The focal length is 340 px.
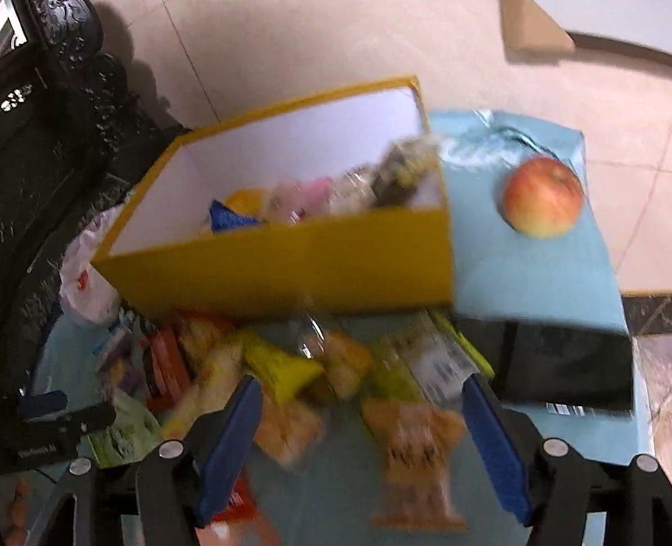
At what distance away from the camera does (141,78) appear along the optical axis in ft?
1.577

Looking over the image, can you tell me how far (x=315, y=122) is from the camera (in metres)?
0.384

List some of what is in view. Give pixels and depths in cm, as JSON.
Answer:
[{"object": "yellow cardboard box", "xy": [285, 262], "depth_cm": 24.1}, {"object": "blue-clothed counter", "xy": [530, 283], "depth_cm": 26.8}, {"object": "orange packet", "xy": [419, 462], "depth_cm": 17.5}]

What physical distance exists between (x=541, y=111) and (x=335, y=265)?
0.435 metres

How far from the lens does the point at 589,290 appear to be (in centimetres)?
24.3

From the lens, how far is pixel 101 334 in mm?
387

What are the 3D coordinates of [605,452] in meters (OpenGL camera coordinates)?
(0.188, -0.125, -0.160)

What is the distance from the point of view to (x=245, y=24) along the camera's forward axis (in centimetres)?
39.9

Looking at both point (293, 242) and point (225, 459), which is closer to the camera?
point (225, 459)

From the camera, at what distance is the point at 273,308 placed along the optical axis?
0.962ft

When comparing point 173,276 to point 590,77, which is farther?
point 590,77

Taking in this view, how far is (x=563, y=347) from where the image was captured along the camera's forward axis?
0.215 meters

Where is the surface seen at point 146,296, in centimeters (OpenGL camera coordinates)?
(-19.0, -2.1, -30.6)

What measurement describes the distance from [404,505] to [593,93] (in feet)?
1.885

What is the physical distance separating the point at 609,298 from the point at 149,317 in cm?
46.6

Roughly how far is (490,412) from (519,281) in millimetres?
226

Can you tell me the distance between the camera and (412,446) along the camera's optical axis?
0.596ft

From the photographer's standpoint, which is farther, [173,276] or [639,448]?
[173,276]
